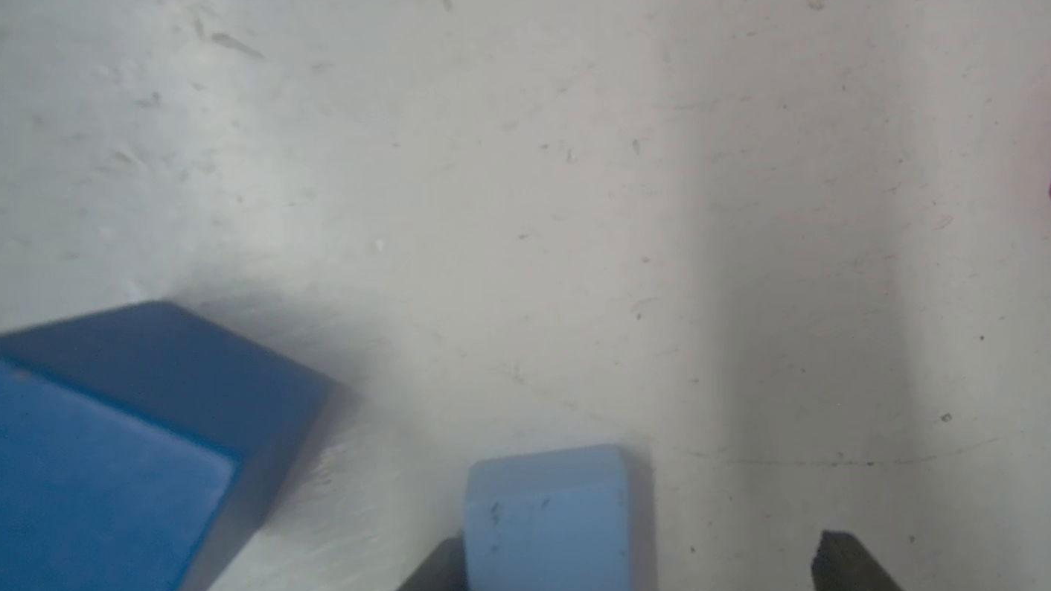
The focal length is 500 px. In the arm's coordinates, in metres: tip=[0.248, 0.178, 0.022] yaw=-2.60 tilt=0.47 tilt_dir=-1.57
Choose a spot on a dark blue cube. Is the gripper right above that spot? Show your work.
Dark blue cube: pixel (74, 489)
Going straight down, the gripper lands at: (613, 546)
Error right in the picture ≈ -0.070 m
Error up in the picture ≈ 0.028 m
Picture right, in the arm's axes = (cos(yaw), sin(yaw)) = (cos(-2.60), sin(-2.60)) = (-0.857, -0.516)
Picture up, in the arm's axes = (-sin(yaw), cos(yaw)) = (0.516, -0.857)
Move = error right · picture right + error up · picture up = -0.070 · (-0.857, -0.516) + 0.028 · (0.516, -0.857) = (0.074, 0.012) m
New position = tip + move = (0.248, 0.178) + (0.074, 0.012) = (0.322, 0.190) m
Length of the move = √(0.074² + 0.012²) = 0.075 m
Lined up (within 0.02 m)? 0.075 ≥ 0.02, so no
